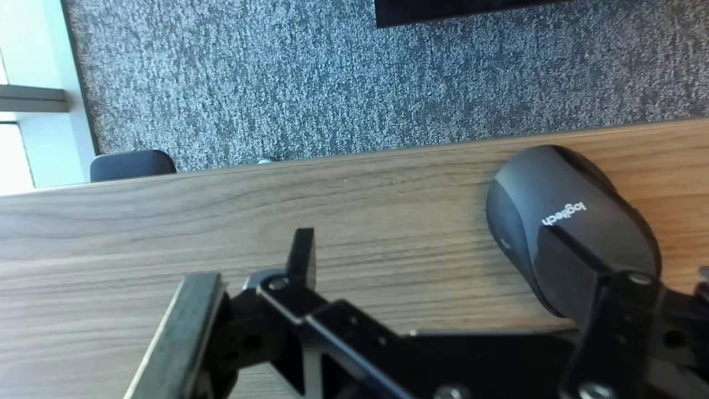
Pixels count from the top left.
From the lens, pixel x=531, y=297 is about 24.9 centimeters away.
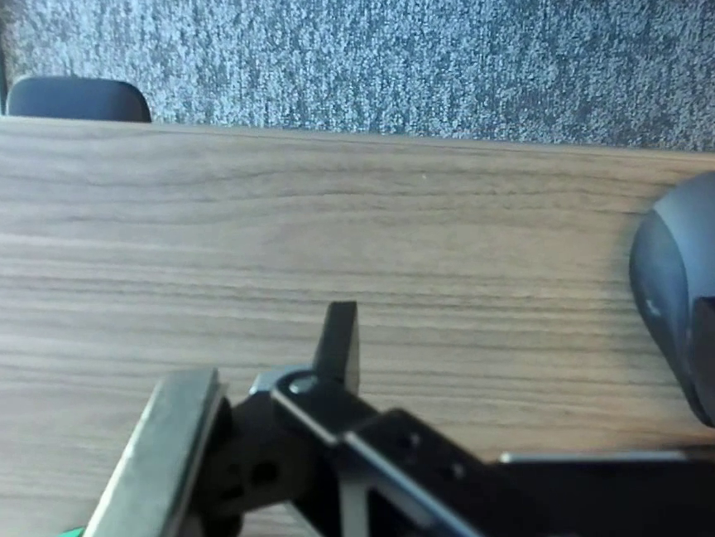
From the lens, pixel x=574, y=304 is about 24.2 centimeters away.
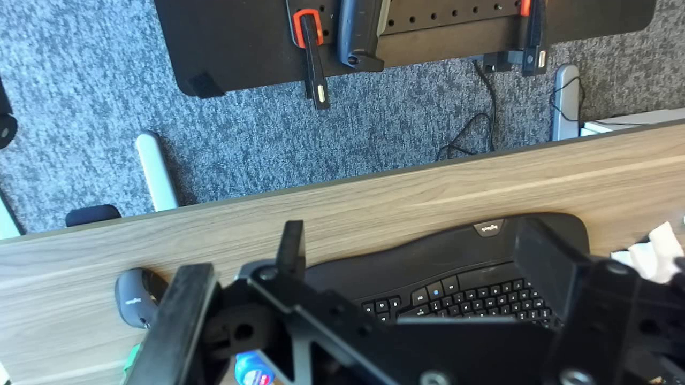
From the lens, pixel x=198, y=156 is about 122.8 centimeters away.
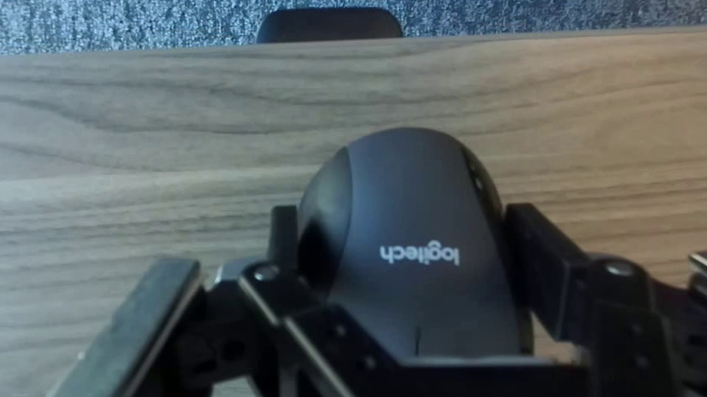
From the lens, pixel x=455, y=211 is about 16.1 centimeters away.
